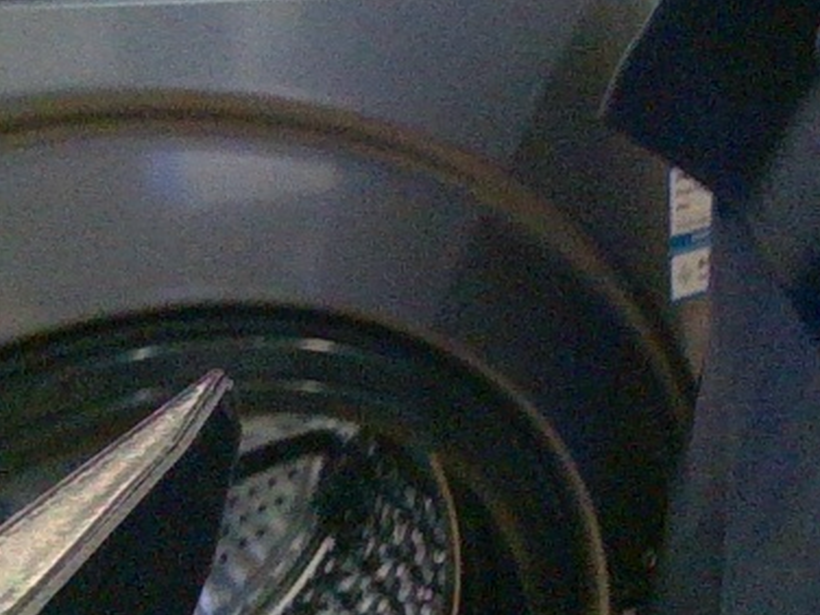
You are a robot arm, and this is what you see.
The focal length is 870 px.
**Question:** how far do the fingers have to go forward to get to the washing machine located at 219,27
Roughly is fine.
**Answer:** 17 centimeters from the fingertips.

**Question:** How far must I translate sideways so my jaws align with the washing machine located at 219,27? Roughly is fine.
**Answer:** Looks like 9 centimeters left.

